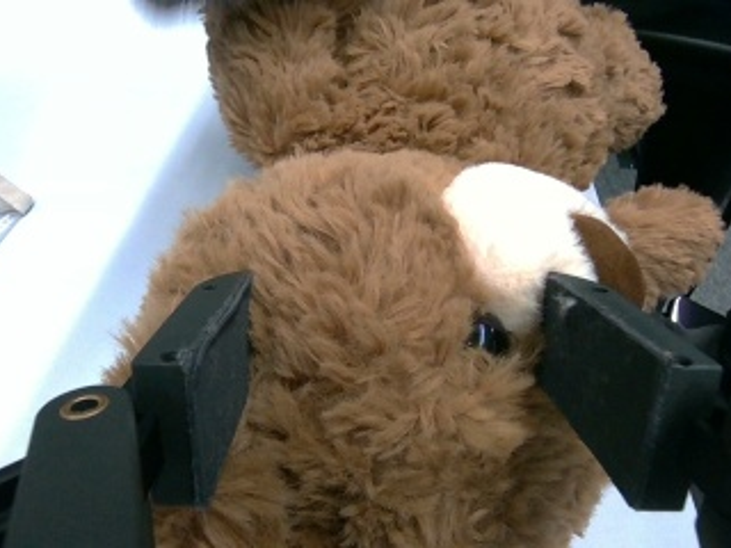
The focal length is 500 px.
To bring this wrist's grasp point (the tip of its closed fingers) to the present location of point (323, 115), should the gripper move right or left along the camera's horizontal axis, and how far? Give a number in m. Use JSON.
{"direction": "left", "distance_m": 0.022}

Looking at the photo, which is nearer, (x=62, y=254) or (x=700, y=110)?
(x=62, y=254)

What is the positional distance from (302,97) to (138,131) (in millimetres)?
168

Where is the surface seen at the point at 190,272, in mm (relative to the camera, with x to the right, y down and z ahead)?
(-35, 0, 98)

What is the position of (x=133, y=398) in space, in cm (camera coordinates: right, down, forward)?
(-3.2, 1.7, 6.7)

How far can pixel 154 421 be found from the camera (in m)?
0.07

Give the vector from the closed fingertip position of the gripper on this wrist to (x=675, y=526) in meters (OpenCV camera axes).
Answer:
(0.099, 0.079, 0.057)

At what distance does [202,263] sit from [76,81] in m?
0.30

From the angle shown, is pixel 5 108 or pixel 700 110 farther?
pixel 700 110

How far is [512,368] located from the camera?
87 mm

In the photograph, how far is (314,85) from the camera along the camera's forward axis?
17.1 centimetres

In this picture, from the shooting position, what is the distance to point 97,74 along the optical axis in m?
0.33

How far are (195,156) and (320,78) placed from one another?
13.7cm

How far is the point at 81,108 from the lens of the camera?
30.5 centimetres

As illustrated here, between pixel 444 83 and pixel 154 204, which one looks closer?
pixel 444 83

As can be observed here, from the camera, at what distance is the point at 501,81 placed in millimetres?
159

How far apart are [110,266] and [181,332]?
0.18 m

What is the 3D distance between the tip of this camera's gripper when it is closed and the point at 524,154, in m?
0.08

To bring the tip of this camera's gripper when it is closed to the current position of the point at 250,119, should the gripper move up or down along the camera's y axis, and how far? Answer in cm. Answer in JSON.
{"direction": "up", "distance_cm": 6.4}

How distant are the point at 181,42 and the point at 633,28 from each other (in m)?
0.31

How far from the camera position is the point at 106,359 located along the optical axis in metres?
0.20

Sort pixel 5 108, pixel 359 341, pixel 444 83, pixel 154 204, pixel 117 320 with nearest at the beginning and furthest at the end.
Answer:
pixel 359 341 < pixel 444 83 < pixel 117 320 < pixel 154 204 < pixel 5 108

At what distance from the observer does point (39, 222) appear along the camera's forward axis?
24.5cm

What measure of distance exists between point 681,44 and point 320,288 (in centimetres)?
33.9

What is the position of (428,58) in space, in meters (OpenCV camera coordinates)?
(0.020, -0.069, 0.158)

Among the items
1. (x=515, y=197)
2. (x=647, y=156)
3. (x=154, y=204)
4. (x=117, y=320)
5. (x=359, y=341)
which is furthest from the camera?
(x=647, y=156)

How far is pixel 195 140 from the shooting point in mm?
289
